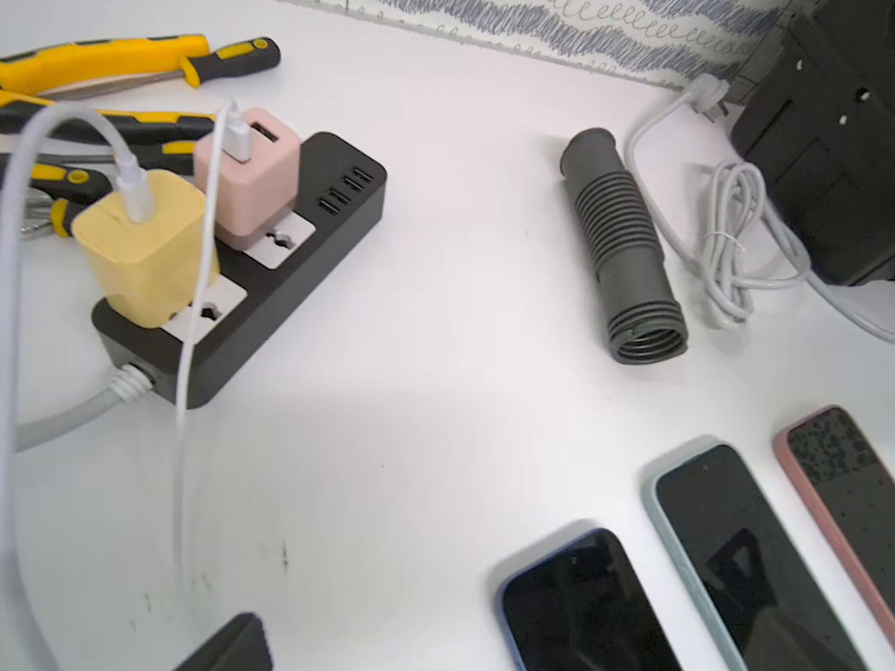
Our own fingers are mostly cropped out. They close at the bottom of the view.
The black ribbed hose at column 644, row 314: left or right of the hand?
right

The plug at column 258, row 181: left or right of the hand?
left

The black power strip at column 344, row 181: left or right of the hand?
left

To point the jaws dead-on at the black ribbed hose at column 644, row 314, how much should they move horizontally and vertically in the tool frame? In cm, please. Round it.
right: 8 cm / down: 3 cm

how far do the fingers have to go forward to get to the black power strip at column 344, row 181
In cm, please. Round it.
24 cm

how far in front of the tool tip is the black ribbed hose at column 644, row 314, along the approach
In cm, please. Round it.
22 cm

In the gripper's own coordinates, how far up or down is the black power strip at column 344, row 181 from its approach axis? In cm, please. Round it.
up: 4 cm

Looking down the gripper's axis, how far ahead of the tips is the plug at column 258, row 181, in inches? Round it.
6 in

